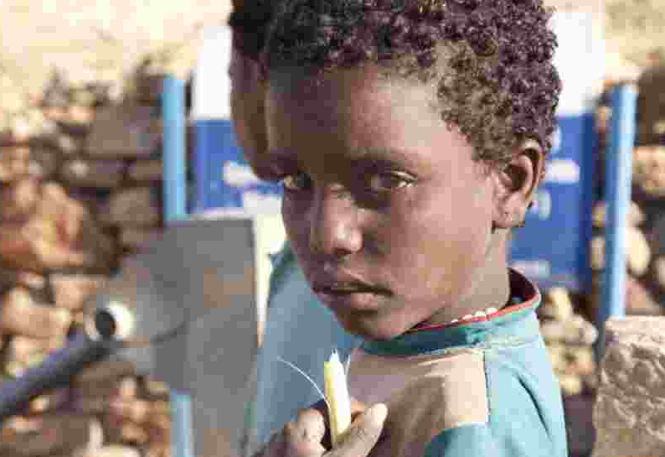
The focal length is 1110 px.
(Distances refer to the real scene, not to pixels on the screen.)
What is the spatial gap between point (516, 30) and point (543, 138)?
119 millimetres

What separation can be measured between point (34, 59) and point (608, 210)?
19.3 ft

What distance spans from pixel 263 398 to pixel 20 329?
160 inches

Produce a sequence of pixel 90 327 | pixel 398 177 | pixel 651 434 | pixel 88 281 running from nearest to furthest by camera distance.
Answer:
pixel 398 177, pixel 651 434, pixel 90 327, pixel 88 281

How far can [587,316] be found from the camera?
15.0ft

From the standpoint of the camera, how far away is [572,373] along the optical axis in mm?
4598

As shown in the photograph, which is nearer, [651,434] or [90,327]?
[651,434]

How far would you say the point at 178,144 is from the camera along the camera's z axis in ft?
16.0

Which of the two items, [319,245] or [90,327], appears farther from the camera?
[90,327]

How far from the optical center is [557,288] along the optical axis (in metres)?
4.47

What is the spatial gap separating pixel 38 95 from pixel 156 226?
1.32 metres

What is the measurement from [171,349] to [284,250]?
0.70 metres

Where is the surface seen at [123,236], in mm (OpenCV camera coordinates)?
(-997, 36, 5291)

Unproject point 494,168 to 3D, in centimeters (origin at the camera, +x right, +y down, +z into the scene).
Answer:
(16, -6, 111)

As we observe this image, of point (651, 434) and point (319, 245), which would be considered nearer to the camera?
point (319, 245)

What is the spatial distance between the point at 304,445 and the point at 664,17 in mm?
10672

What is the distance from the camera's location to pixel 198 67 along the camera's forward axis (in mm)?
4853

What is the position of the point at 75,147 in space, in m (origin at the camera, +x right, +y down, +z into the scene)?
(-1.26, -0.40, 5.42)

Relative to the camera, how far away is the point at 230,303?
2.45 m

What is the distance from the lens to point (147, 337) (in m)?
2.38

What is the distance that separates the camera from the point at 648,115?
4671mm

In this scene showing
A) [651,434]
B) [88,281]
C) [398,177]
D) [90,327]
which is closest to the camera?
[398,177]

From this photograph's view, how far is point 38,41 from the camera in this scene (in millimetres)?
11309
